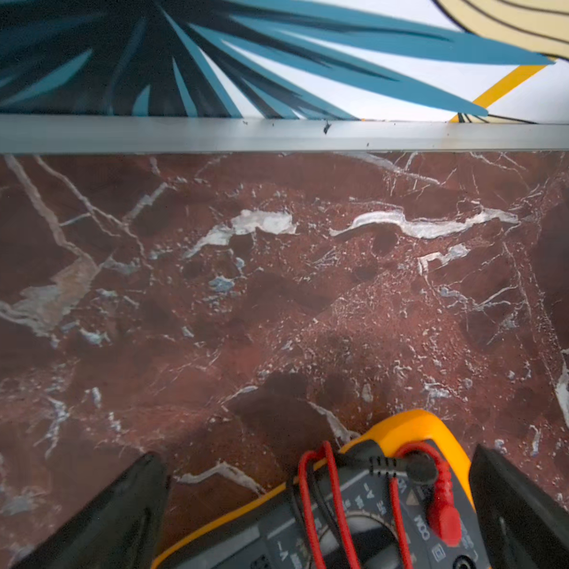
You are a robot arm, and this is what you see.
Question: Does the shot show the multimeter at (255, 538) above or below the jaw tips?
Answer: below

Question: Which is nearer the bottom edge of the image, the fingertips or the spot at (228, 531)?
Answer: the spot at (228, 531)

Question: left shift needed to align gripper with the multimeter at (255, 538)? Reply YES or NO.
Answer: YES

